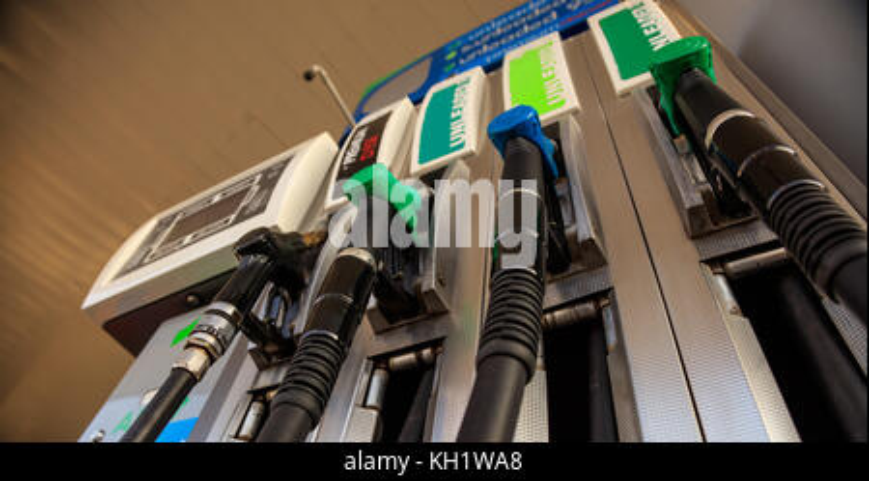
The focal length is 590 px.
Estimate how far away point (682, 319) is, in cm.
72.9
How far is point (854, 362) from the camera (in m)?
0.617
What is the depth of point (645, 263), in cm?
82.5
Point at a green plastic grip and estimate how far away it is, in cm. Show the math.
Location: (678, 66)
Endpoints: (661, 107), (696, 37)
Size in pixels = sqrt((696 - 661)**2 + (107 - 37)**2) = 78 px
Actual size ~ 10.3 cm
Distance from the camera = focal length * actual size / size in pixels = 590 * 10.3 / 78 = 77.9 cm
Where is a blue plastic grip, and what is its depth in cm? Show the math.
Location: (522, 128)
Endpoints: (497, 116), (557, 167)
Size in pixels = sqrt((557 - 497)**2 + (167 - 116)**2) = 79 px
Actual size ~ 11.2 cm
Distance from the camera = focal length * actual size / size in pixels = 590 * 11.2 / 79 = 83.6 cm
